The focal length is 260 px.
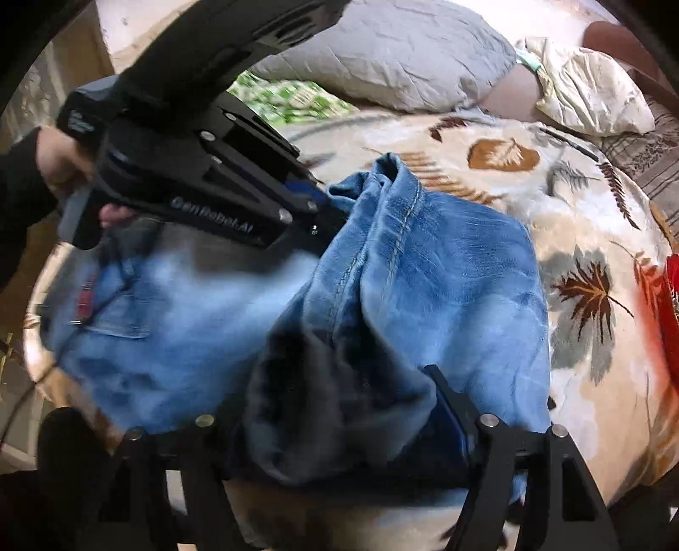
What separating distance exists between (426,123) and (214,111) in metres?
0.37

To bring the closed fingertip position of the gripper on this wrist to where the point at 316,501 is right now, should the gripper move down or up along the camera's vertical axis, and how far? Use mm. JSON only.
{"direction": "down", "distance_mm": 66}

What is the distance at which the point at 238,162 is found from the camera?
0.09m

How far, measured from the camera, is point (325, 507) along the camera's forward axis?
3.95 inches

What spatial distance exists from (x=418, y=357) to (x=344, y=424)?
1.65 inches

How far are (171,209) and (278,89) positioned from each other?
520 millimetres

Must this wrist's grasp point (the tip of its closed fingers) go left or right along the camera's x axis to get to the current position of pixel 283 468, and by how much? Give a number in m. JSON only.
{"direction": "left", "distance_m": 0.024}

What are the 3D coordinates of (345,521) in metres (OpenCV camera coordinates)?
(0.001, 0.113, 0.096)

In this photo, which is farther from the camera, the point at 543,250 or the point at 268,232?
the point at 543,250

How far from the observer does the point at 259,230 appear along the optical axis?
93 mm

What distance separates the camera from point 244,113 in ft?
0.39

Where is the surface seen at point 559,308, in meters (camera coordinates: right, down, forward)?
(0.154, 0.007, 0.139)

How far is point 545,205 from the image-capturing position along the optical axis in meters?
0.16

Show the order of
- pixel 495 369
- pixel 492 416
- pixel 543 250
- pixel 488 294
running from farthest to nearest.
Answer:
pixel 543 250
pixel 488 294
pixel 495 369
pixel 492 416

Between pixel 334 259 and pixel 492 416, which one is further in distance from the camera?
pixel 334 259

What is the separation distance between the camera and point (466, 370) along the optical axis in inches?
3.86

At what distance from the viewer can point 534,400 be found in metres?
0.09

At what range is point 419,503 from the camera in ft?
0.31

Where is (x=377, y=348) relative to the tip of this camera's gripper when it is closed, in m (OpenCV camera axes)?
(0.011, -0.018, -0.035)

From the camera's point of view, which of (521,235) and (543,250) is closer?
(521,235)

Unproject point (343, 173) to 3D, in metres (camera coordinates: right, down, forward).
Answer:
(0.000, -0.141, 0.269)

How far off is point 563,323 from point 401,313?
129mm

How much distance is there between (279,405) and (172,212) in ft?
0.26

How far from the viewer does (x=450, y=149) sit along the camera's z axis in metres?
0.29

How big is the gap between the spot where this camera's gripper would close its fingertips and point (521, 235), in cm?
13.4

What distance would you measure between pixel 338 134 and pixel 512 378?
1.288ft

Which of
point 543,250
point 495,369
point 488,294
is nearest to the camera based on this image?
point 495,369
